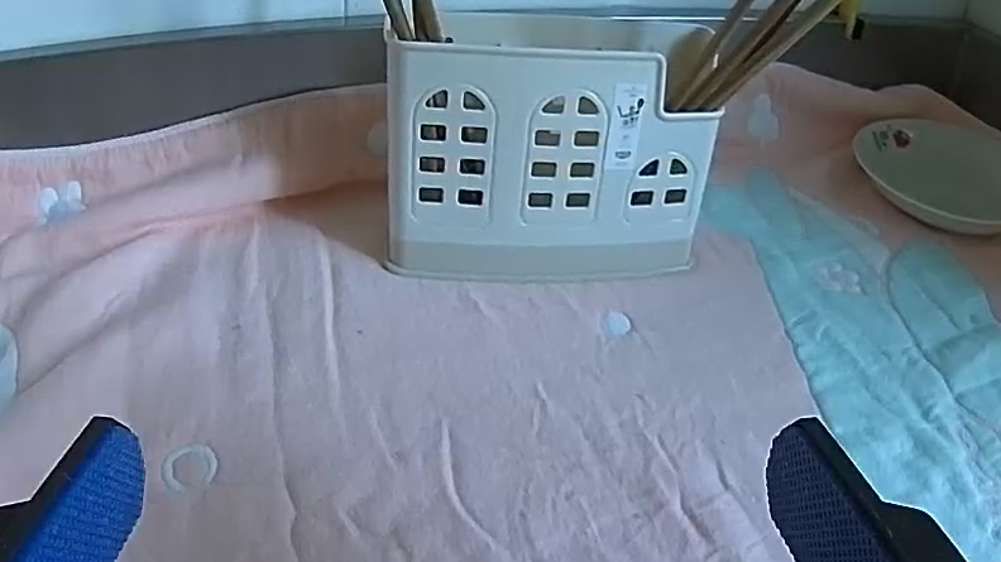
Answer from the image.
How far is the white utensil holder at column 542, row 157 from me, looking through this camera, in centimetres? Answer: 42.4 cm
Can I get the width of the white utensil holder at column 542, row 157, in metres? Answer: 0.186 m
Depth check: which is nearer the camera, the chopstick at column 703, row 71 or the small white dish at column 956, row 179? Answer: the chopstick
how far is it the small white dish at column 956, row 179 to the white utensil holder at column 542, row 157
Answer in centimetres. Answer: 42.0 cm
